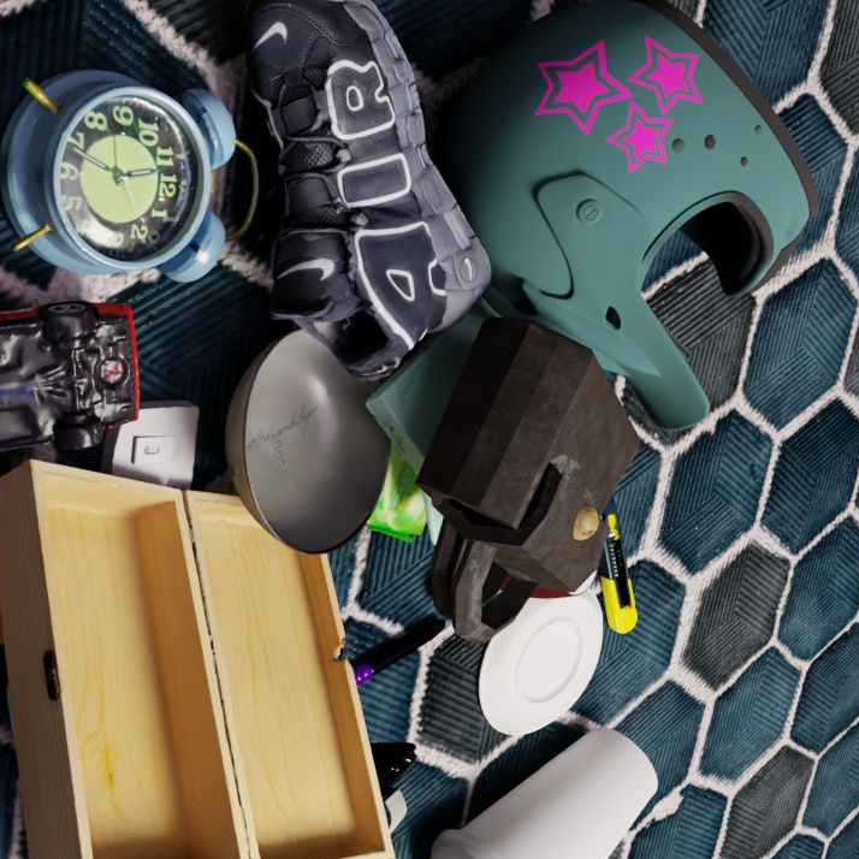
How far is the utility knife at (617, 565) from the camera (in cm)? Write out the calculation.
Edges: (605, 514), (627, 634)
Real span parallel to the image plane ≈ 11.2 cm
Span in the image = √((627 − 605)² + (634 − 514)²) = 122 px
Focal length ≈ 1100 px
Depth = focal length × real span / span in the image = 1100 × 11.2 / 122 = 101.0 cm
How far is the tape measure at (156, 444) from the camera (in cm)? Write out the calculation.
Edges: (104, 444), (196, 444)
Real span parallel to the image plane ≈ 6.0 cm
Span in the image = 196 − 104 = 92 px
Depth = focal length × real span / span in the image = 1100 × 6.0 / 92 = 71.7 cm
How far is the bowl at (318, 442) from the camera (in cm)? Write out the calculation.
Edges: (302, 330), (302, 552)
Real span parallel to the image plane ≈ 15.0 cm
Span in the image = 552 − 330 = 222 px
Depth = focal length × real span / span in the image = 1100 × 15.0 / 222 = 74.3 cm
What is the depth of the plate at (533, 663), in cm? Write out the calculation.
Edges: (598, 600), (484, 718)
Real span parallel to the image plane ≈ 15.0 cm
Span in the image = √((598 − 484)² + (718 − 600)²) = 164 px
Depth = focal length × real span / span in the image = 1100 × 15.0 / 164 = 100.6 cm
